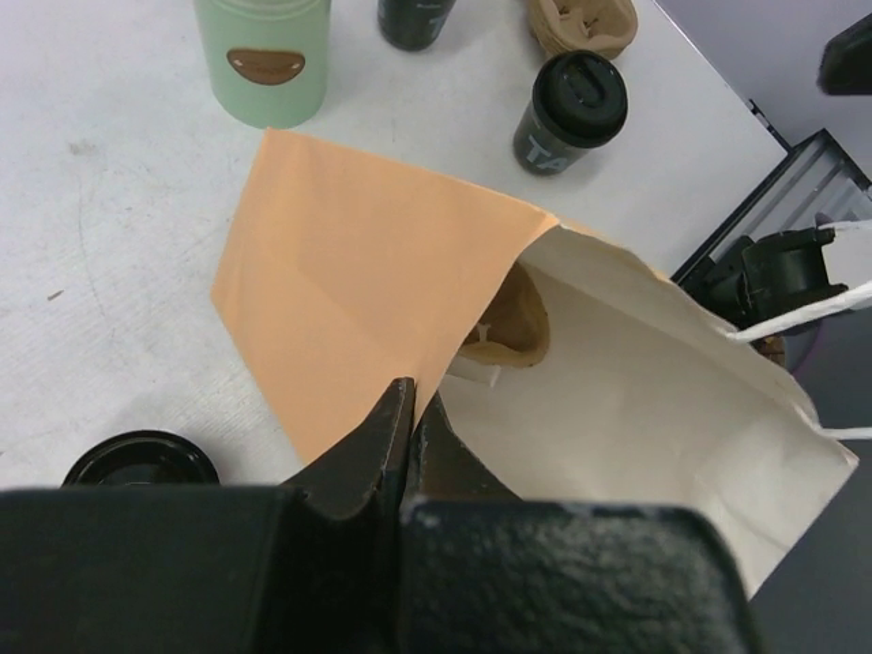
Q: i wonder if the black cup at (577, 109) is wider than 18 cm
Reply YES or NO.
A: NO.
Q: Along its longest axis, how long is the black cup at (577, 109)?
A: 11.1 cm.
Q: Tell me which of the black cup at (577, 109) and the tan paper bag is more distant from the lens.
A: The black cup.
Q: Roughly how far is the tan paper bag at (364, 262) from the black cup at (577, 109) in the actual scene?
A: 34.4 cm.
